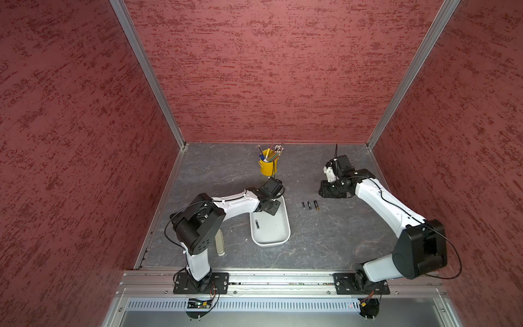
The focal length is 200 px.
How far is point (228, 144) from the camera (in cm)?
123.8
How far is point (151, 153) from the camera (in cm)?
94.8
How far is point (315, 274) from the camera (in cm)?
78.7
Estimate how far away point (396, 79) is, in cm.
95.0
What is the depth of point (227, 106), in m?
1.063
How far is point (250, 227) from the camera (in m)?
0.830
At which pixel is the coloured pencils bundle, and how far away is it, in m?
(271, 154), 1.006 m
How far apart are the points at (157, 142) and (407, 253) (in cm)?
108.5
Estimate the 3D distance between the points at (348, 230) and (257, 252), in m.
0.420
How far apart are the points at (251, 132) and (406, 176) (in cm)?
85.5
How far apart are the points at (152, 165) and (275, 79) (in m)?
0.730
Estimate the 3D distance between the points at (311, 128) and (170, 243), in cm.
94.8
